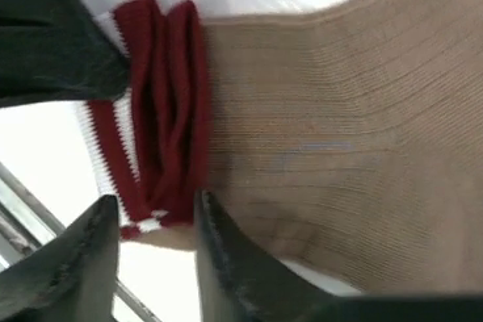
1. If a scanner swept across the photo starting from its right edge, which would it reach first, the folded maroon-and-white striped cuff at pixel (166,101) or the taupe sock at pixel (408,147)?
the taupe sock
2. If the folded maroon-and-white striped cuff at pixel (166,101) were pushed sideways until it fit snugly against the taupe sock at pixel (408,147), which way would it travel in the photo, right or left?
right
